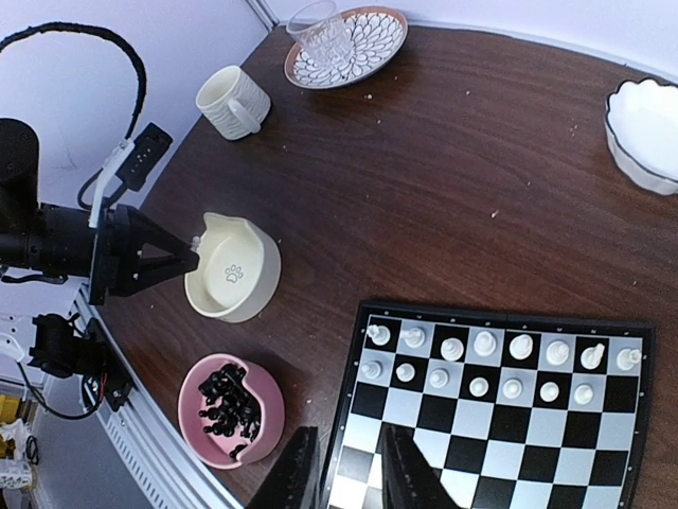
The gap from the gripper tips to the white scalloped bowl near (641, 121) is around 43 cm.
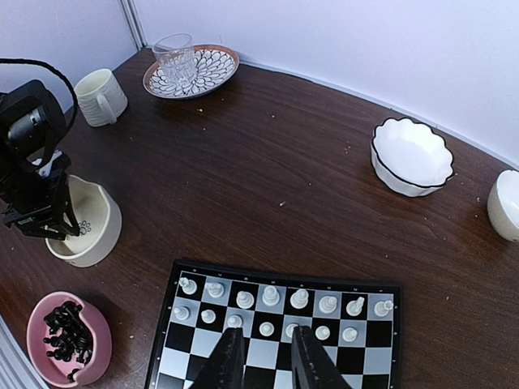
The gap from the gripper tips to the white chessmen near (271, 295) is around 20 cm.
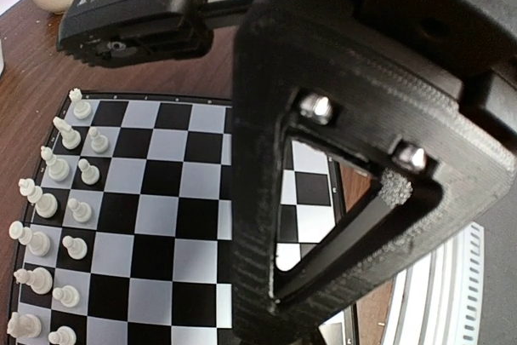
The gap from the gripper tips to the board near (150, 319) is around 12 cm.
